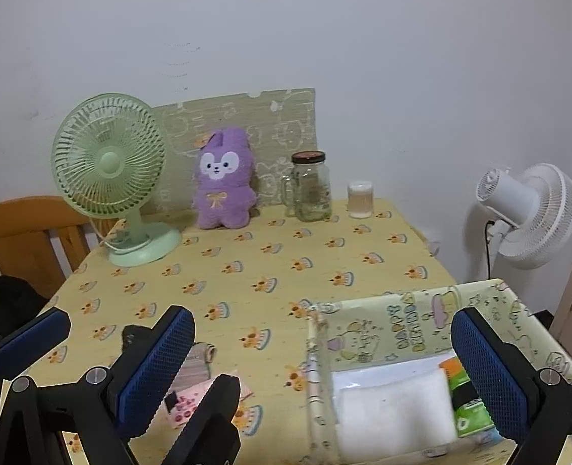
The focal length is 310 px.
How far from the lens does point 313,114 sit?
0.686 m

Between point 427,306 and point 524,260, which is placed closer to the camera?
point 427,306

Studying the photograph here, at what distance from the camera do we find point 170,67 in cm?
62.5

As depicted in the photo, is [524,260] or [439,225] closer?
[524,260]

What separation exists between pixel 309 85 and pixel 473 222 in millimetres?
617

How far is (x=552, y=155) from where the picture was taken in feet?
2.317

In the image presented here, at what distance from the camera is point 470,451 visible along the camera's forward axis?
122 millimetres

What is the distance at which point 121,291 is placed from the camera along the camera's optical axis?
482 mm

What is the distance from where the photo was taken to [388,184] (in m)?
0.757

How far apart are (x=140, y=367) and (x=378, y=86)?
73.8 centimetres

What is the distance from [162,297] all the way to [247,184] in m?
0.318

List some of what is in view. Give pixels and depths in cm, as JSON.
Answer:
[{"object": "fabric storage box", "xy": [425, 323], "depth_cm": 26.3}, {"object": "folded white towel", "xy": [395, 414], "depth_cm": 19.0}, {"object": "white floor fan", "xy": [531, 216], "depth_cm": 58.0}, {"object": "green tissue pack", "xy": [468, 409], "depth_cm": 17.4}]

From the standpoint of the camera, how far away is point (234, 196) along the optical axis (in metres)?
0.651

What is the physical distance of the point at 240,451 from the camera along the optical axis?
0.752ft

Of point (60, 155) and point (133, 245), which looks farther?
point (133, 245)

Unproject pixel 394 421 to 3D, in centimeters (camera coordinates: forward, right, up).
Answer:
(18.6, 7.4, -13.9)

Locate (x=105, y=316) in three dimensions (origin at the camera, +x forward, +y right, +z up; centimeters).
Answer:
(42.1, -28.9, -13.3)

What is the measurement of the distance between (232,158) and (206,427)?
61.5 cm
